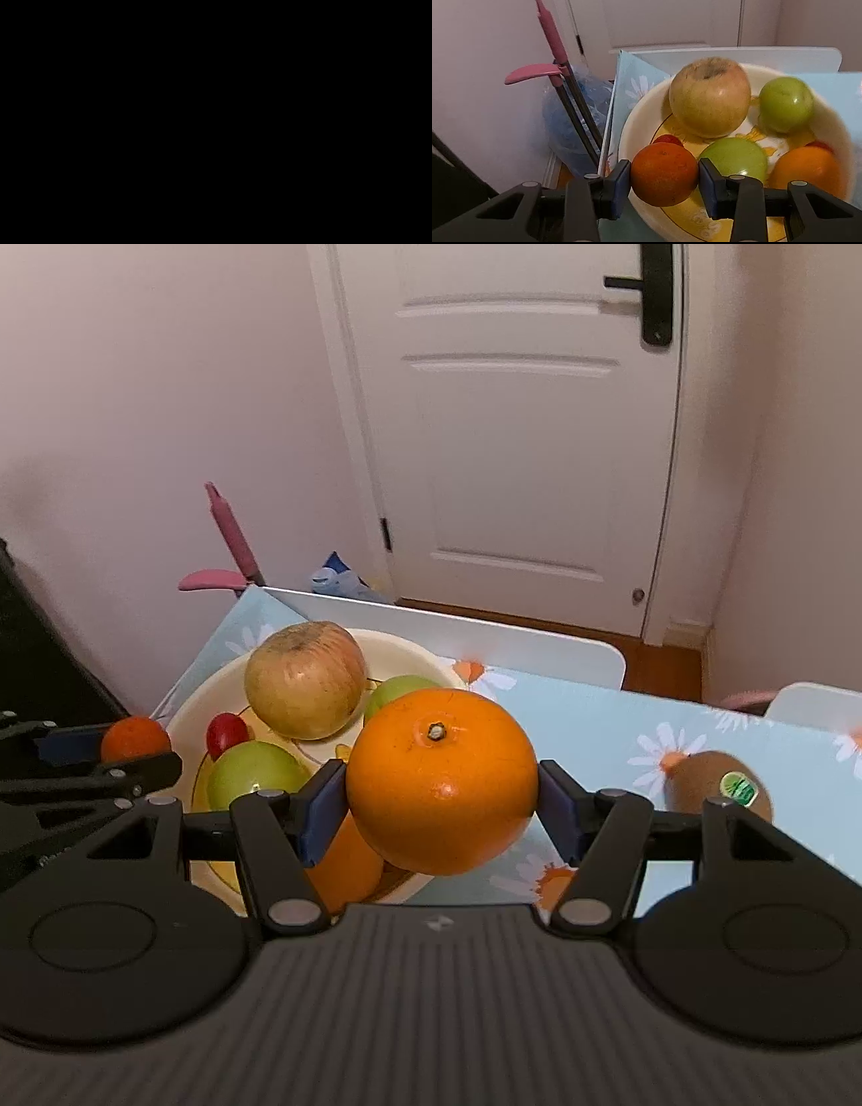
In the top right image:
Input: Can you estimate how wide the small tangerine at (664, 173) actually is? (in mm) Just the number.
Output: 35
Input: Checking: how far is the cream bowl at (838, 131) from my camera right now? (in mm) Just the number.
Output: 222
Input: Find the distance between the yellowish apple at (709, 97) and the camera. (in mm) Just the number.
Output: 221
